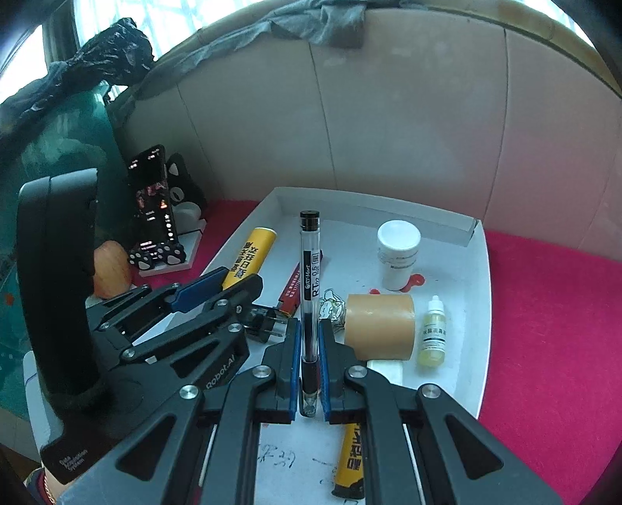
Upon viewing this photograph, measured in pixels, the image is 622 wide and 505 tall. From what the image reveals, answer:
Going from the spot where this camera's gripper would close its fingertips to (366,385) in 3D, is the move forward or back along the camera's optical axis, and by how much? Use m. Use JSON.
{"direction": "back", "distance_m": 0.057}

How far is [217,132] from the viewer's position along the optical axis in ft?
0.906

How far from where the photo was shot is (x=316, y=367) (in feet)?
0.367

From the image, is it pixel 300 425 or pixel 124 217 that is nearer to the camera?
pixel 300 425

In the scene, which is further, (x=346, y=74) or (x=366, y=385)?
(x=346, y=74)

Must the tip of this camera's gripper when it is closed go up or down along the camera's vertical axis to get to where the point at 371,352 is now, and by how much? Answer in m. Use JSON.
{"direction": "down", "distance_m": 0.024}

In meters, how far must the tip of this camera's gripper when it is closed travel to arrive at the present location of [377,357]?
0.059

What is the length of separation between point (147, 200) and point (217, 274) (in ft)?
0.660

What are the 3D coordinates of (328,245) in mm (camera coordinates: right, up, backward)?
(22, 19, -268)

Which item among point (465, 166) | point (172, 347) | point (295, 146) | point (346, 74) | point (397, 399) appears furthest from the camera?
point (295, 146)

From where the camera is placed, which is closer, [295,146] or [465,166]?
[465,166]

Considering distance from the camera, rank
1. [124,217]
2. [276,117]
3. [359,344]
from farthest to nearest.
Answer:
[124,217] → [276,117] → [359,344]

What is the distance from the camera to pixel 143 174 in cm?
25.7

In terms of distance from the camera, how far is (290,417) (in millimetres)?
66

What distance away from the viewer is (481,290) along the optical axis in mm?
164

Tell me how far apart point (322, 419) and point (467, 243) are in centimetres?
22.8

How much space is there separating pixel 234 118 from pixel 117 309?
253 millimetres

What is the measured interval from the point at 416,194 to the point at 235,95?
9.81 inches

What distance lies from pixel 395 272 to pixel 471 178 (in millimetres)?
150

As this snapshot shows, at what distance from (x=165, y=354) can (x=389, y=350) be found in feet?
0.442

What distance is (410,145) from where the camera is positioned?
8.46 inches

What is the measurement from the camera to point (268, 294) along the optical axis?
24.0 centimetres

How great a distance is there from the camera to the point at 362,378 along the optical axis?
0.075m

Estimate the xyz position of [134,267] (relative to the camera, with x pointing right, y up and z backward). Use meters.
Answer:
(-0.276, -0.008, -0.307)

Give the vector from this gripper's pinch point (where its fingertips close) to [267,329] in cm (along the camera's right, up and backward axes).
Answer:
(-3.7, -2.1, -7.1)

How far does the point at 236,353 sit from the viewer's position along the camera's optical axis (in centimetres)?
10.4

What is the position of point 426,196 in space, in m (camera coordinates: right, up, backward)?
(0.139, 0.079, -0.253)
